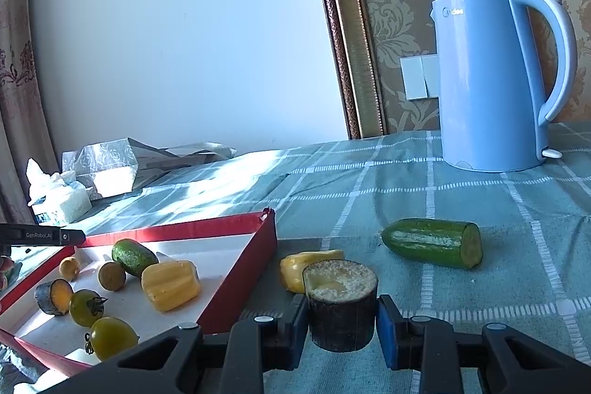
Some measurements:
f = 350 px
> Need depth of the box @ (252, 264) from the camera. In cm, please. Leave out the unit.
25.9
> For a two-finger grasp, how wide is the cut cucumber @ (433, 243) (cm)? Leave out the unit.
3.2
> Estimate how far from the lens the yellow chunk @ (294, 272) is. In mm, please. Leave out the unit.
239
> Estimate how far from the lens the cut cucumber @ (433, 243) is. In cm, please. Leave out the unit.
23.8
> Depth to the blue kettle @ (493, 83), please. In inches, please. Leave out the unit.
14.1
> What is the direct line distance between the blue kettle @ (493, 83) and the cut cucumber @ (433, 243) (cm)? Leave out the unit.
24.2
